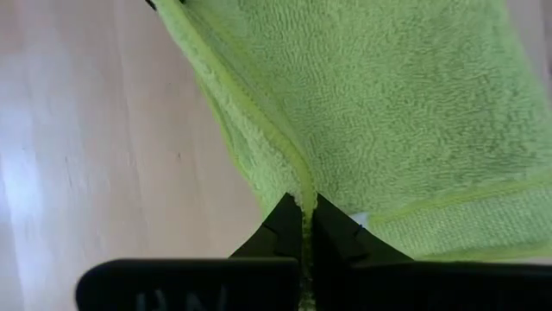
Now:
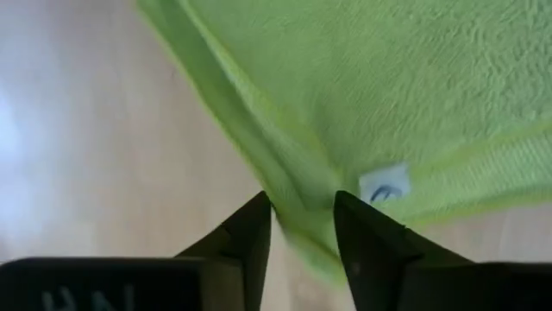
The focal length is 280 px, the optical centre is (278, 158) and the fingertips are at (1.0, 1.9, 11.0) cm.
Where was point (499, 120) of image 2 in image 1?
[444, 184]
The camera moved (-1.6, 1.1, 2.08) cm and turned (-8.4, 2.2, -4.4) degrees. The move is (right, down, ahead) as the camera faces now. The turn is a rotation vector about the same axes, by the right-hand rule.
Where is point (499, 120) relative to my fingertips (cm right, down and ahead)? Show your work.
Match in image 1: (444, 184)
Lens distortion: small
Corrected for the turn = (444, 184) rotated by (8.4, -2.2, 4.4) degrees = (428, 155)
Shift in x = 428 − 499 = -71 px
Pixels from centre = 428 − 278 = 150 px
Depth = (focal length × move right − pixels from centre × move ahead) ÷ shift = (280 × (-1.6) − 150 × 2.08) ÷ (-71) = (-448 − 312) ÷ (-71) = -760 ÷ (-71) = 10.7 cm
Right of the camera ≈ 8.6 cm
Down from the camera ≈ -1.5 cm
From the fingertips = (right, down, depth) − fingertips = (8.6, -1.5, 10.7) − (1.0, 1.9, 11.0) = (7.6, -3.4, -0.3) cm
Between the fingers? no
